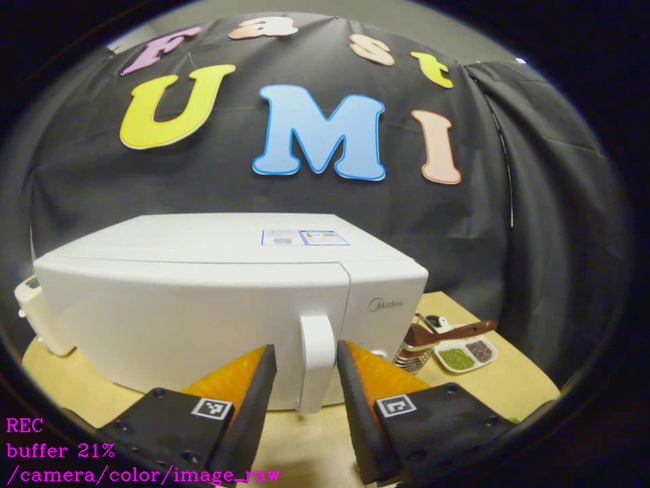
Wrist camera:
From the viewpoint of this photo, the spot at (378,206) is 56.9 cm away.
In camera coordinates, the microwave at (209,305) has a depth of 12.6 cm.
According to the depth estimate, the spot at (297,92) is 43.6 cm from the camera.
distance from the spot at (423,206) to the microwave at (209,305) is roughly 62.2 cm
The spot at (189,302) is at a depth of 12.1 cm.
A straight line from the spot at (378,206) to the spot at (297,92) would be 42.0 cm long.
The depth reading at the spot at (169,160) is 39.2 cm.
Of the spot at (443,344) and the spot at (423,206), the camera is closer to the spot at (443,344).
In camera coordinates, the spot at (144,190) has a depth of 38.9 cm.
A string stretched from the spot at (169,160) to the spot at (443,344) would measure 81.7 cm.
